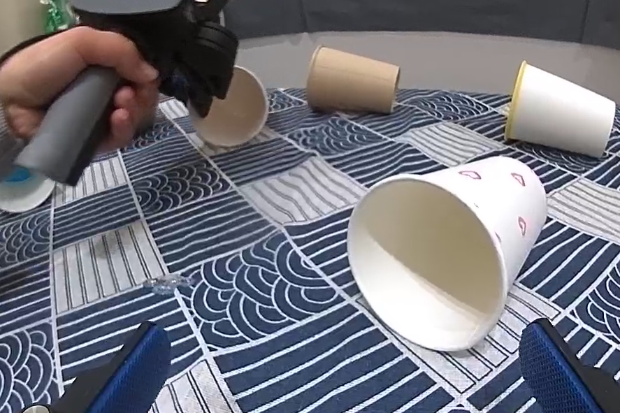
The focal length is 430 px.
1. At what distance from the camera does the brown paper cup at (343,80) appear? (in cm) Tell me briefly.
From the viewpoint of this photo, the brown paper cup at (343,80) is 42 centimeters away.
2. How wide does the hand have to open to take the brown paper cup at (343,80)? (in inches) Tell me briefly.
In reality, the brown paper cup at (343,80) is 2 inches wide.
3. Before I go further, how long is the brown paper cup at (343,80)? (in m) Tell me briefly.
The real-world length of the brown paper cup at (343,80) comes to approximately 0.09 meters.
